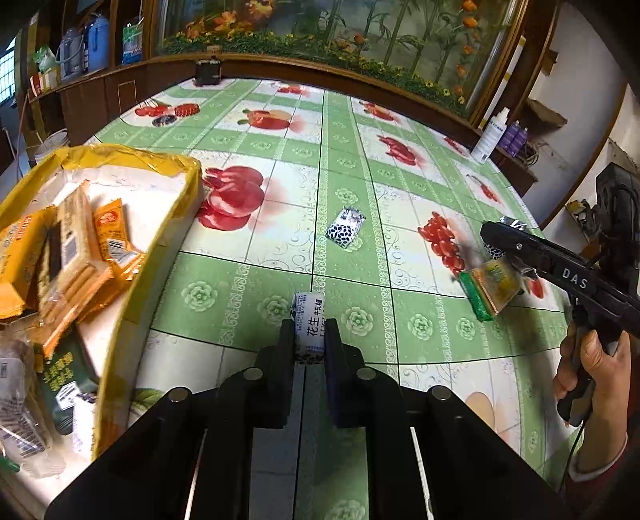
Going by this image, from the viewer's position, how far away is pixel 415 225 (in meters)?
0.23

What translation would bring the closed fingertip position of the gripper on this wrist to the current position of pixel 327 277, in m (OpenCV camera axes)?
(0.014, -0.024, 0.040)

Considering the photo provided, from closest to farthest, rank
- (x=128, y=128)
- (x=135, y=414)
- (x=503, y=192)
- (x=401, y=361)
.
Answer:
(x=135, y=414), (x=401, y=361), (x=128, y=128), (x=503, y=192)

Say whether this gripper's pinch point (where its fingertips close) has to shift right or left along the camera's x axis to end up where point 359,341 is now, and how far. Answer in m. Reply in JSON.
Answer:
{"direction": "right", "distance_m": 0.033}

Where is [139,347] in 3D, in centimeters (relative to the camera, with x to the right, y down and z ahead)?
(-9.0, 4.5, 10.4)

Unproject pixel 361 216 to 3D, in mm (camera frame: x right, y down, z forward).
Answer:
(43, -37, 193)

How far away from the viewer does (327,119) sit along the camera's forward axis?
0.35 meters

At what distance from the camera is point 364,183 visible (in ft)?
0.84

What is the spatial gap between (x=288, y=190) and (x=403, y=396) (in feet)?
0.63

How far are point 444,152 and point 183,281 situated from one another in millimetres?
513

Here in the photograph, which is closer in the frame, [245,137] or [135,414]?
[135,414]

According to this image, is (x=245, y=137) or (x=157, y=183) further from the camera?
(x=245, y=137)

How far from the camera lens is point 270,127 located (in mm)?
293

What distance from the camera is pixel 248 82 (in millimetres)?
432

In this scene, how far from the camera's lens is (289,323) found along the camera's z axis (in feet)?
0.38

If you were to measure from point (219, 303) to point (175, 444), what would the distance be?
0.332ft

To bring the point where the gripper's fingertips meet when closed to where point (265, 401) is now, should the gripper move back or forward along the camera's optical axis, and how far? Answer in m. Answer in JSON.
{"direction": "back", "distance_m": 0.060}

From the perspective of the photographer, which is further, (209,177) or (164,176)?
(209,177)

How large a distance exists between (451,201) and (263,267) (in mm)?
277

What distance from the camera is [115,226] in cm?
13.5

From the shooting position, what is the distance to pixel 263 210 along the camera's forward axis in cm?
19.6

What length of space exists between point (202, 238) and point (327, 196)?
119 mm

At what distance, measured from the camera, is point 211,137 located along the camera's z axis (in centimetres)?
25.2

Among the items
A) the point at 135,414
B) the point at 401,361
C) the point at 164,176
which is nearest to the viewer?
the point at 135,414

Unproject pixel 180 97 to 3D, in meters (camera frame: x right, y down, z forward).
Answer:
(-0.234, -0.304, 0.332)

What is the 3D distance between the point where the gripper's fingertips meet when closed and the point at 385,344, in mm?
57

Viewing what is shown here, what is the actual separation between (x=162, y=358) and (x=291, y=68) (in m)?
1.22
